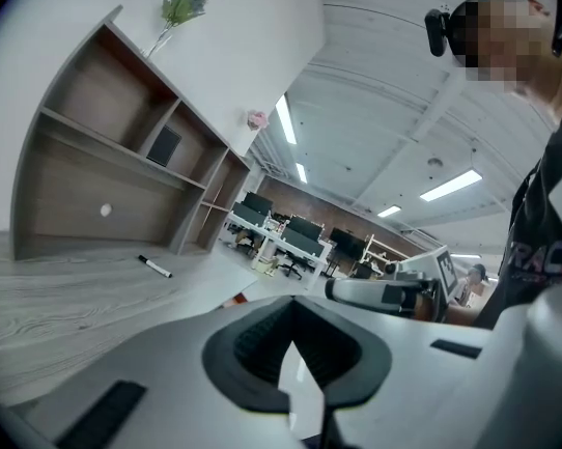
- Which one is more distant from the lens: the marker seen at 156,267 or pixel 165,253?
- Pixel 165,253.
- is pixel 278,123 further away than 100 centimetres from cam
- Yes.
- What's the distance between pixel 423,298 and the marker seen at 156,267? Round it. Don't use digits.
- Sixty-five centimetres.
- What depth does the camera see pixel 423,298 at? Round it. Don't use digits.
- Thirteen centimetres.
